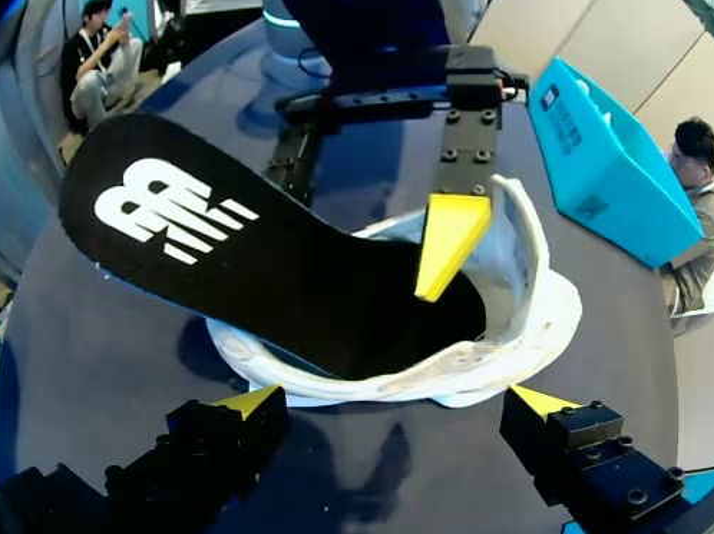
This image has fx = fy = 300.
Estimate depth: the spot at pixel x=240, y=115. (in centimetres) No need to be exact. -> 33 centimetres
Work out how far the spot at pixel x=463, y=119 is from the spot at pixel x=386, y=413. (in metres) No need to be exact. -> 0.20 metres
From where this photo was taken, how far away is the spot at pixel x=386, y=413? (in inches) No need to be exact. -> 8 inches
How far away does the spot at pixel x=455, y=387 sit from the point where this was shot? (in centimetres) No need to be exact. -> 17 centimetres
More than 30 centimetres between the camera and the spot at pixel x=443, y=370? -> nope
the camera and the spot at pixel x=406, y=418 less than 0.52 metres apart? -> yep
